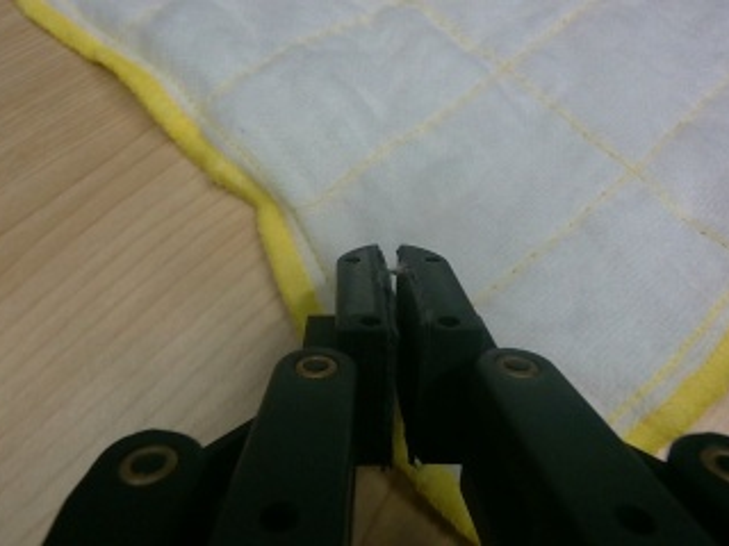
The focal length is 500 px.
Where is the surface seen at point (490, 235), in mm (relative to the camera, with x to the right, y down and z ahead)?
(31, -9, 124)

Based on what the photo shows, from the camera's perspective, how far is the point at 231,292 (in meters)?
0.117

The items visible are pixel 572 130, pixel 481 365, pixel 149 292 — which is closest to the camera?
pixel 481 365

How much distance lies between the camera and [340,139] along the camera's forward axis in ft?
0.453

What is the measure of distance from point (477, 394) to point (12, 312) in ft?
0.363

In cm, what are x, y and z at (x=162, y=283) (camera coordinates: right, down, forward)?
(-4.9, 0.3, 11.8)

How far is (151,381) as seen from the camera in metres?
0.108

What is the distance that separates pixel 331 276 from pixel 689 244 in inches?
3.43

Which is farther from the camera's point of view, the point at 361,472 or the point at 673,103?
the point at 673,103

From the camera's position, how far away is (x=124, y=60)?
152 mm

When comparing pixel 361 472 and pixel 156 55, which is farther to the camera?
pixel 156 55

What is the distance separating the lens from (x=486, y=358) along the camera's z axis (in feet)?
0.241

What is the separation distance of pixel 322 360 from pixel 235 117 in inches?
3.78

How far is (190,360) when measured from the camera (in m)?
0.110

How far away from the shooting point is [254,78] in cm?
14.9

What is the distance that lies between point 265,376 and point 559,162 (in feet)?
0.308

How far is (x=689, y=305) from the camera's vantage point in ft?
0.378

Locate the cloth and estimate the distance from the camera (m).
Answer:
(497, 149), 0.136 m
